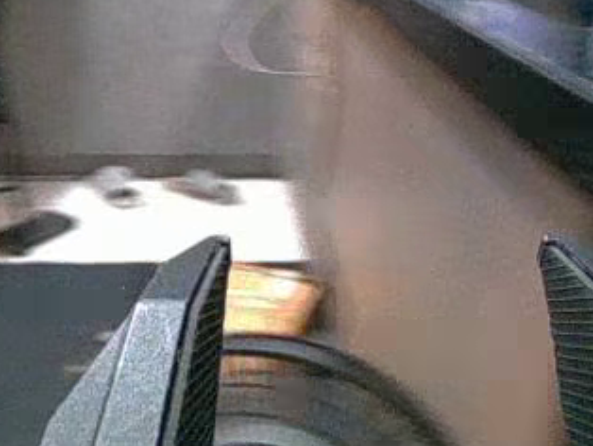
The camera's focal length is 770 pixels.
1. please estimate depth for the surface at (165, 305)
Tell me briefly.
Somewhere near 9.3 centimeters.
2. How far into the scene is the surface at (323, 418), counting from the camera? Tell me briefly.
Looks like 55.8 centimeters.
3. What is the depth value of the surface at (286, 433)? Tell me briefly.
Somewhere near 55.7 centimeters.
